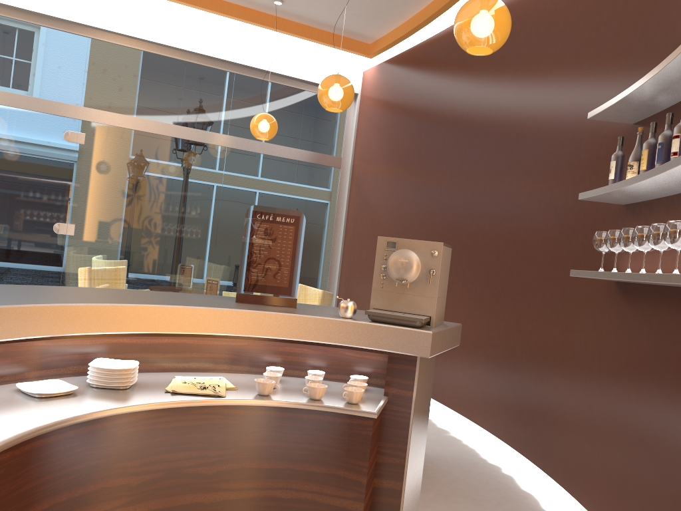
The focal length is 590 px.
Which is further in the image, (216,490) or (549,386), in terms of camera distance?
(549,386)

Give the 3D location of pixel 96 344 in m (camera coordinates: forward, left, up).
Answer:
(2.10, 0.87, -0.32)

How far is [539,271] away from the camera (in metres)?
4.19

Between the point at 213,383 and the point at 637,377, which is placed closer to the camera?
the point at 213,383

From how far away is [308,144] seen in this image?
7.60 metres

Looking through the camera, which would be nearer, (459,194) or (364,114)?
(459,194)

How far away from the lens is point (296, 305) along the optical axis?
2626 millimetres

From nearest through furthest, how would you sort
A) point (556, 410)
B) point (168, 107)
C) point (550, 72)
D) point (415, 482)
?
point (415, 482), point (556, 410), point (550, 72), point (168, 107)

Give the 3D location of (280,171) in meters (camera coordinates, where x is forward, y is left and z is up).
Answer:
(7.44, 0.76, 1.05)

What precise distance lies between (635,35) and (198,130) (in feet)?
16.2

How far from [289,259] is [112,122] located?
192 inches

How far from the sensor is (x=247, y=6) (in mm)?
6609

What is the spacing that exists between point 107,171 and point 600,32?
16.8ft

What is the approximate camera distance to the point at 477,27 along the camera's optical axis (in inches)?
118

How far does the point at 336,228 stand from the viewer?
7816 mm

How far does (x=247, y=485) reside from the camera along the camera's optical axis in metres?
2.03

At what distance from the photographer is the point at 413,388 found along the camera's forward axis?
227 centimetres

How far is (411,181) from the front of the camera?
253 inches

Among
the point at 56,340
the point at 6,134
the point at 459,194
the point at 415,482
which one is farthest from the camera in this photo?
the point at 6,134

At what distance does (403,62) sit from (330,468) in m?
5.70

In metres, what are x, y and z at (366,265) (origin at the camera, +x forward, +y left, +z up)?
(7.16, -0.32, -0.13)

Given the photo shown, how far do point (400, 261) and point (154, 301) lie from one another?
937 mm

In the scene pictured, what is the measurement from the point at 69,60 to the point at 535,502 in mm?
6103
